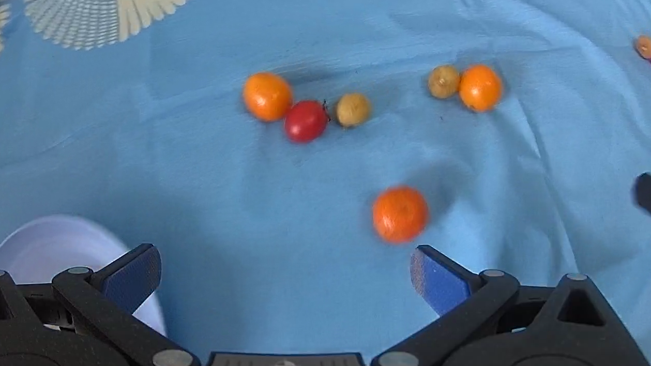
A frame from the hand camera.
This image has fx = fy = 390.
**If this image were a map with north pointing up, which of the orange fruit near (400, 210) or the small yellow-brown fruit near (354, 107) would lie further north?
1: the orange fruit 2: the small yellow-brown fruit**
2

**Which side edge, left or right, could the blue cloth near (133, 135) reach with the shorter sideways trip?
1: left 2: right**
1

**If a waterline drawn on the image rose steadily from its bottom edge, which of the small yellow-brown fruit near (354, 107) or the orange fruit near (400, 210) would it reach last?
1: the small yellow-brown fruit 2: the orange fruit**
1

